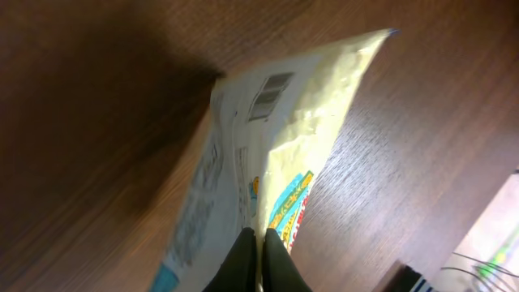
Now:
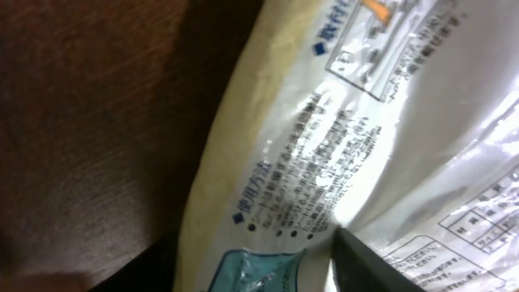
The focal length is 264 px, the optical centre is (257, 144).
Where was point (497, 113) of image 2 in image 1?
out of view
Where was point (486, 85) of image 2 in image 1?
out of view
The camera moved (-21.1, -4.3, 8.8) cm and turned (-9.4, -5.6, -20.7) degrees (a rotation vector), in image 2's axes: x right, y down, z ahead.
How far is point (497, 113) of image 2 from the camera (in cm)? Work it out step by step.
In image 1: out of view, so can't triangulate
Depth by eye ≈ 7.6 cm
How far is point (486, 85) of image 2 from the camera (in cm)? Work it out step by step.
In image 1: out of view, so can't triangulate
Depth by eye ≈ 7.3 cm
